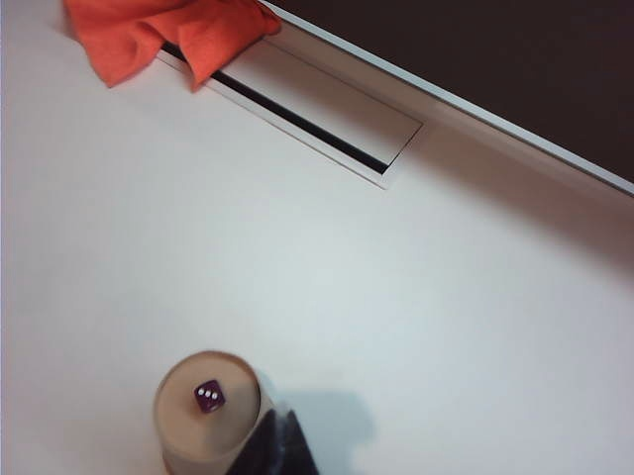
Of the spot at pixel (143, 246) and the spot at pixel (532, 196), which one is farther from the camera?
the spot at pixel (532, 196)
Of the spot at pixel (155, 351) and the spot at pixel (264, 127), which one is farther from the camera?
the spot at pixel (264, 127)
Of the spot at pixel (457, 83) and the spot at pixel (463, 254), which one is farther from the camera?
the spot at pixel (457, 83)
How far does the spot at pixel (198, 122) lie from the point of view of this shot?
about 45.7 cm
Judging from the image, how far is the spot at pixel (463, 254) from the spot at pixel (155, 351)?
about 26.7 cm
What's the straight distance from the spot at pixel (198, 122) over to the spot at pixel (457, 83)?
about 27.2 cm
